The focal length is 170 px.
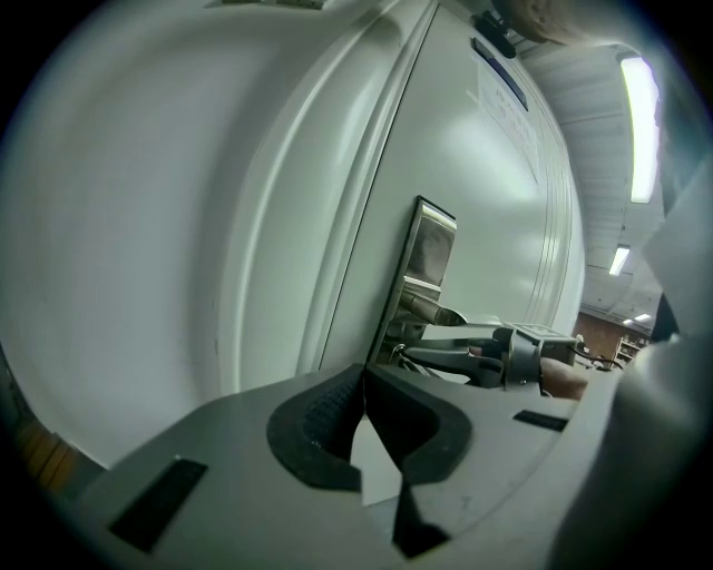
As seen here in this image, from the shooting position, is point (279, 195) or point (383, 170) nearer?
point (279, 195)

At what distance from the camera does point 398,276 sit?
0.194m

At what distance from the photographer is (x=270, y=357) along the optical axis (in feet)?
0.496

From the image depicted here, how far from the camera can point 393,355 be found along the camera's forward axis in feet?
0.687

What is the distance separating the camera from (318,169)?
130 mm

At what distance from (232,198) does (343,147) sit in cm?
11.1

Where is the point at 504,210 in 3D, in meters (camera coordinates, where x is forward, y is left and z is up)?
(0.253, -0.281, 0.141)

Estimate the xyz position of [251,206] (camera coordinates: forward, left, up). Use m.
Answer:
(0.112, 0.085, 0.060)

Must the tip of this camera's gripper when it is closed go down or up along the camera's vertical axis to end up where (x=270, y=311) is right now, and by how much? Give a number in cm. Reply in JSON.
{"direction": "up", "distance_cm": 2.8}

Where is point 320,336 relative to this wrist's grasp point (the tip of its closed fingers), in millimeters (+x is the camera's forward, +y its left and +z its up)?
(69, 52, -6)

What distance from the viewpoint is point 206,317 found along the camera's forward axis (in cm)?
12.2

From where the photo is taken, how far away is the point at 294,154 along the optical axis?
0.377 feet

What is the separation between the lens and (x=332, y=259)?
0.538ft

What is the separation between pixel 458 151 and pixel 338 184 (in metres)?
0.205

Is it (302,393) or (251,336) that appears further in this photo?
(251,336)

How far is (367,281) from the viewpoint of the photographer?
0.187 metres

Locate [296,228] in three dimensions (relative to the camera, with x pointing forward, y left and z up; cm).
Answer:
(13.6, 5.4, 4.7)

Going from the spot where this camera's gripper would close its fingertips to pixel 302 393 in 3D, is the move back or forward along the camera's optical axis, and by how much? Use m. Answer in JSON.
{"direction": "back", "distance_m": 0.047}

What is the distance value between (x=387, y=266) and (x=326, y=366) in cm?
14.2

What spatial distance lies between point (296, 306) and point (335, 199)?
108 mm

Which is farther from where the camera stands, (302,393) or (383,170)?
(383,170)

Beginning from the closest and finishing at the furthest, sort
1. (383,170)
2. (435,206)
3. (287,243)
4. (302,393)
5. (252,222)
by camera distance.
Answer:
(302,393)
(252,222)
(287,243)
(383,170)
(435,206)

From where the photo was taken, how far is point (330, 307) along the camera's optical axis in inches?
6.95

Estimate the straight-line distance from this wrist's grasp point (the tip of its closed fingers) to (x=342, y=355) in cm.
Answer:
9.8

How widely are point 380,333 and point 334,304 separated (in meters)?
0.069

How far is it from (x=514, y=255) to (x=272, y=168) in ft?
1.474

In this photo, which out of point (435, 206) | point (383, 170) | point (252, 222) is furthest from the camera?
point (435, 206)
